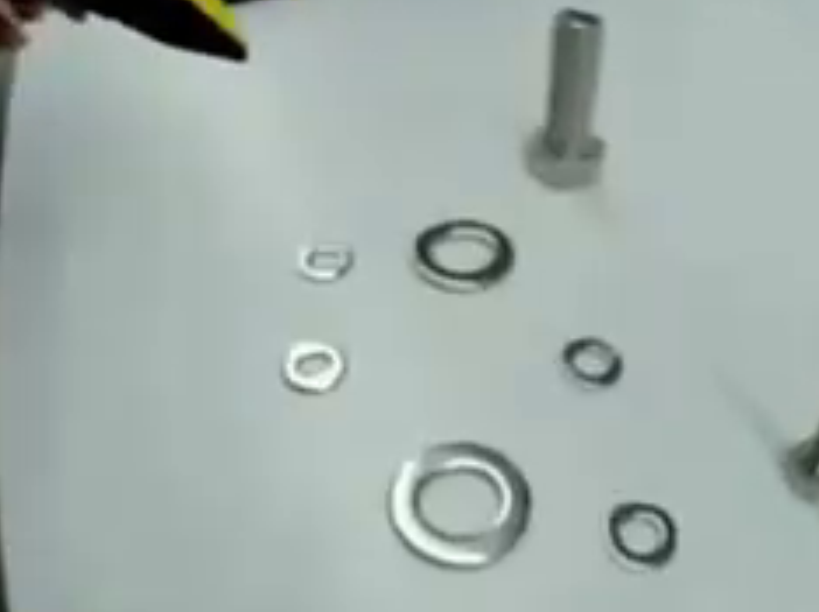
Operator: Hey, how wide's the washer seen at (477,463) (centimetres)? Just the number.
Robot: 3.6
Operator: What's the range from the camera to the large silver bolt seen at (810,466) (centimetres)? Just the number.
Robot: 18.5
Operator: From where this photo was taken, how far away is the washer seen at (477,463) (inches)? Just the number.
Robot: 7.7
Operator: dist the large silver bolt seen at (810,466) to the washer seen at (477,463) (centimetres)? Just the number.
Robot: 9.3
